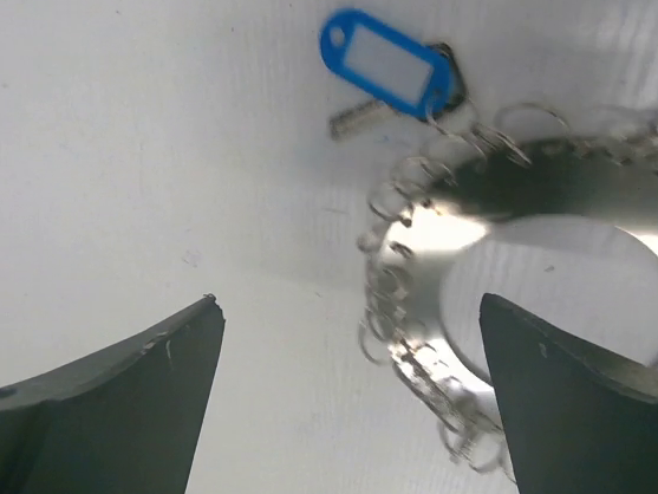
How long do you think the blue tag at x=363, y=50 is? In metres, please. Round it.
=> ~0.05 metres.
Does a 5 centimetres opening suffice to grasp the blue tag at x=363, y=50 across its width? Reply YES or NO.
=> YES.
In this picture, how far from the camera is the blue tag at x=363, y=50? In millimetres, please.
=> ~156 millimetres.
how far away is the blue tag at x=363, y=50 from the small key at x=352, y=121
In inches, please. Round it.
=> ~1 inch.
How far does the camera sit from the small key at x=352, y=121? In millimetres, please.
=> ~169 millimetres.
